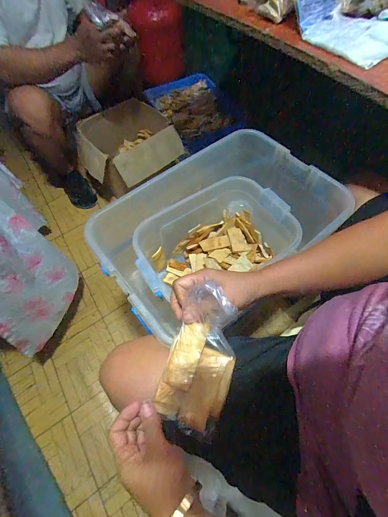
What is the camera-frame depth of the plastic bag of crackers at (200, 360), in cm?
31.6
